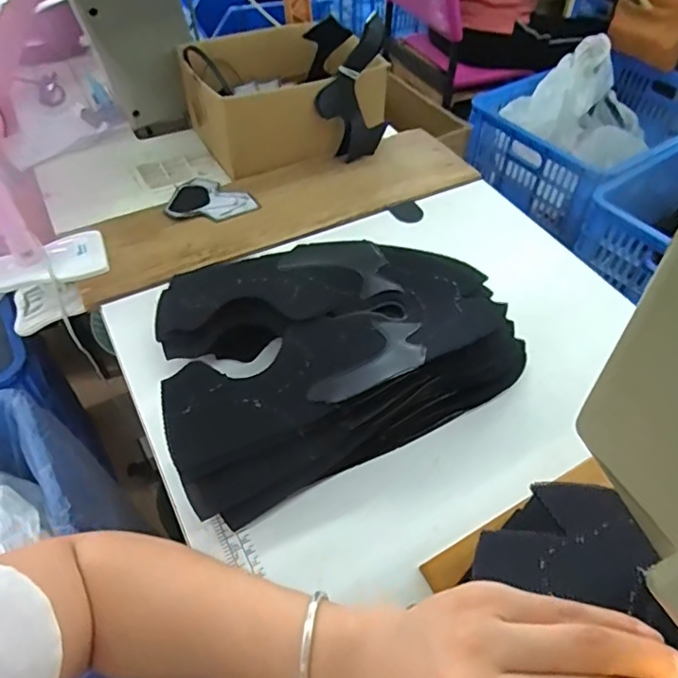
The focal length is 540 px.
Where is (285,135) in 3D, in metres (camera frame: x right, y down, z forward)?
(-0.078, -0.296, 0.793)

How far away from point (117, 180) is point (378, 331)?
0.57 m

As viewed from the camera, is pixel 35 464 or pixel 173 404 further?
pixel 35 464

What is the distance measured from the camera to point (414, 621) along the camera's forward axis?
0.25 m

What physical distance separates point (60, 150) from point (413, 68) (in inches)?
55.87

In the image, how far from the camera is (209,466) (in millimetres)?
455

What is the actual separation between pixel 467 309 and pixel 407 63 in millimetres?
1718

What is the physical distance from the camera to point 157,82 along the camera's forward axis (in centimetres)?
90.5

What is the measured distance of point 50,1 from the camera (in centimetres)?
111.1

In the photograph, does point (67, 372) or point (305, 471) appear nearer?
point (305, 471)

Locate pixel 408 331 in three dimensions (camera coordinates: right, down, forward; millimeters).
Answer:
(63, -6, 496)

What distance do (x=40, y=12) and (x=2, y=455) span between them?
920 millimetres

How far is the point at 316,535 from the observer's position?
1.520 ft

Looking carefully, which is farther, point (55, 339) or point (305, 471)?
point (55, 339)

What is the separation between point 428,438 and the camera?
0.52m

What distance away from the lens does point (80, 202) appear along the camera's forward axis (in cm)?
80.5

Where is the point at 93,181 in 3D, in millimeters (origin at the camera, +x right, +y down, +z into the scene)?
(-383, -246, 849)

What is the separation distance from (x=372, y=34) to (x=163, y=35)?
332mm

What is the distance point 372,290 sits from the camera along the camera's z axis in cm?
54.1

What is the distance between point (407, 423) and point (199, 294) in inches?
9.99

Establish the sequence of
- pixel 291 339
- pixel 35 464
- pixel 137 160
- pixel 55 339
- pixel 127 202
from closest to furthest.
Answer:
1. pixel 291 339
2. pixel 35 464
3. pixel 127 202
4. pixel 137 160
5. pixel 55 339

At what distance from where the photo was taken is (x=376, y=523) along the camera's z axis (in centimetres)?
47.4

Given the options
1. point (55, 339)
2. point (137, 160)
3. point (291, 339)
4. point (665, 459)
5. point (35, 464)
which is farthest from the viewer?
point (55, 339)
